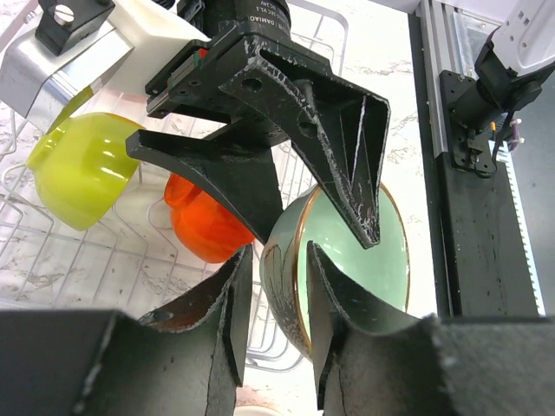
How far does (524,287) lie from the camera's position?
0.448 meters

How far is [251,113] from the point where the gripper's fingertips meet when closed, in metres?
0.085

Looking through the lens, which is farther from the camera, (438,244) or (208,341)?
(438,244)

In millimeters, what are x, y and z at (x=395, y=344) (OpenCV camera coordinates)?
(13, 15, 39)

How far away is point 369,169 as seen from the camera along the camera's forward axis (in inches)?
7.45

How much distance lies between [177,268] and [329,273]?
283 mm

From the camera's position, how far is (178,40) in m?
0.138

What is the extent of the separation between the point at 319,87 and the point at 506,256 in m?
0.438

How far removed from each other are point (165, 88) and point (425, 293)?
377 mm

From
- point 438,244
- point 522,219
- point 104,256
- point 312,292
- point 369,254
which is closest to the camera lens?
point 312,292

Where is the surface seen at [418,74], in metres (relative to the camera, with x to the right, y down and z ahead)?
(0.239, -0.238, 0.593)

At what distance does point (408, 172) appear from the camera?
48.6 centimetres

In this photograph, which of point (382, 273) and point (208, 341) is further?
point (382, 273)

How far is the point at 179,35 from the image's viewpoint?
13.7 centimetres

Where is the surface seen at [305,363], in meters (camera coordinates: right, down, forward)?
(0.024, 0.159, 0.348)

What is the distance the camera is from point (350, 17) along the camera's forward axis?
600 millimetres

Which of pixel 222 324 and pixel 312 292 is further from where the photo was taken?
pixel 312 292

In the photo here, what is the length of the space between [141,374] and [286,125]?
4.80 inches

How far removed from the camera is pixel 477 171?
0.506 m

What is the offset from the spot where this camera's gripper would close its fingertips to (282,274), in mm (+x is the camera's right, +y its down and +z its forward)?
(2, 11, 7)

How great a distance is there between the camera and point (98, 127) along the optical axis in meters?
0.277

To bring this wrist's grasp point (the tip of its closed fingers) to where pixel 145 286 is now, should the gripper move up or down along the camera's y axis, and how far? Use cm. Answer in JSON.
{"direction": "down", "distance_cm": 5.9}

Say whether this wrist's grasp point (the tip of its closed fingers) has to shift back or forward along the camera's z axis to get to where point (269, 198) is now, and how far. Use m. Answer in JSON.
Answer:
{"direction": "forward", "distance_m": 0.085}

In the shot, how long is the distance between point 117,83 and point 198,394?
0.145m

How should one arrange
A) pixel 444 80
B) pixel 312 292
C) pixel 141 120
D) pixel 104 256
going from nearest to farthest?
pixel 312 292 < pixel 104 256 < pixel 141 120 < pixel 444 80

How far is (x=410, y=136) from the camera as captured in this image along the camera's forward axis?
0.516m

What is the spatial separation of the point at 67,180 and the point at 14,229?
0.122m
